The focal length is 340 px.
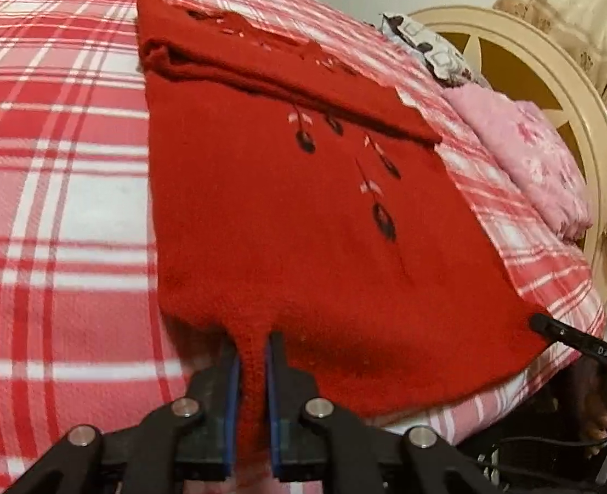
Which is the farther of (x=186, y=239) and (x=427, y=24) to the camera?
(x=427, y=24)

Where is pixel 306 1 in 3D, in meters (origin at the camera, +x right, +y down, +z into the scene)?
(0.048, -0.901, 1.001)

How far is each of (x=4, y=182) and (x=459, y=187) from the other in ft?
1.578

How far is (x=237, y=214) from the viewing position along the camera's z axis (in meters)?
0.177

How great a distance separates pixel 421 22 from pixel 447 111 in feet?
3.991

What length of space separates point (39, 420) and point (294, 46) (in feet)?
1.702

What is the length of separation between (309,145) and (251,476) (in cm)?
22.7

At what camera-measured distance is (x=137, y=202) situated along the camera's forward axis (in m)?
0.156

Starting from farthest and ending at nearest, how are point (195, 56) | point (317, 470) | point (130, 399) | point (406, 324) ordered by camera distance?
1. point (195, 56)
2. point (406, 324)
3. point (130, 399)
4. point (317, 470)

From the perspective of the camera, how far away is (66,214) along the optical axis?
0.130m

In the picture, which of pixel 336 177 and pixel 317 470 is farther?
pixel 336 177

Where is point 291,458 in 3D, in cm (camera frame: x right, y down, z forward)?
(-0.1, 4.6, 6.4)

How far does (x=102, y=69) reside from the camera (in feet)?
0.672

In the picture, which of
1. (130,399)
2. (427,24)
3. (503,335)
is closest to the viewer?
(130,399)

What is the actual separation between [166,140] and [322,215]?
0.108m

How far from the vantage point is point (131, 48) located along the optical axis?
243 mm

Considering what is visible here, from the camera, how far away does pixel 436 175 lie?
1.231 ft

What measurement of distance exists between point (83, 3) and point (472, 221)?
1.794 feet

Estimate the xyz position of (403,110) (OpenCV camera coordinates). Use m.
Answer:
(0.147, -0.192, 0.435)

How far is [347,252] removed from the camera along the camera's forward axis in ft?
0.682

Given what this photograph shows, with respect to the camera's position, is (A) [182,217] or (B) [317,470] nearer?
(B) [317,470]

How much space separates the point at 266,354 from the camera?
0.101 metres

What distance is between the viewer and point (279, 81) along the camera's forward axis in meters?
0.284
